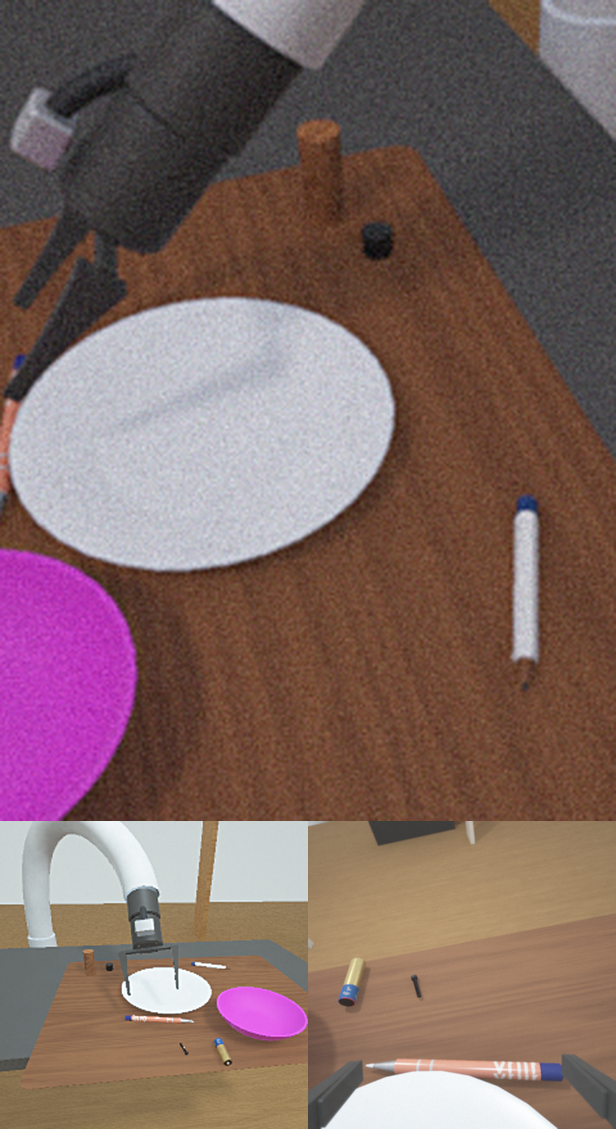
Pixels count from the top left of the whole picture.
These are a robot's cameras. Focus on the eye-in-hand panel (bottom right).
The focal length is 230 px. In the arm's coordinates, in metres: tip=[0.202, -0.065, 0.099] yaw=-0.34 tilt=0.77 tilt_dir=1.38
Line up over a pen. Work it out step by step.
Pen: at (477, 1068)
Spot straight below the gripper: (473, 1089)
Gap right in the picture ≈ 0.003 m
Gap up in the picture ≈ 0.014 m
Picture right, in the arm's axes = (cos(yaw), sin(yaw)) = (cos(-0.34), sin(-0.34)) = (0.943, -0.333)
Picture up, in the arm's axes = (-sin(yaw), cos(yaw)) = (0.333, 0.943)
Move = gap right × picture right + gap up × picture up = 0.003 × (0.943, -0.333) + 0.014 × (0.333, 0.943) = (0.007, 0.012) m
New position = tip + move = (0.202, -0.065) + (0.007, 0.012) = (0.209, -0.053) m
Length of the move = √(0.007² + 0.012²) = 0.014 m
Lined up before the move (within 0.02 m)? 0.014 < 0.02, so yes
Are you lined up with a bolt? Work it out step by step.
Bolt: at (416, 985)
Spot straight below the gripper: (473, 1089)
Gap right in the picture ≈ -0.048 m
Gap up in the picture ≈ 0.093 m
Picture right, in the arm's axes = (cos(yaw), sin(yaw)) = (cos(-0.34), sin(-0.34)) = (0.943, -0.333)
Picture up, in the arm's axes = (-sin(yaw), cos(yaw)) = (0.333, 0.943)
Move = gap right × picture right + gap up × picture up = -0.048 × (0.943, -0.333) + 0.093 × (0.333, 0.943) = (-0.014, 0.104) m
New position = tip + move = (0.202, -0.065) + (-0.014, 0.104) = (0.188, 0.039) m
Length of the move = √((-0.014)² + 0.104²) = 0.105 m
Lined up (within 0.02 m)? 0.105 ≥ 0.02, so no
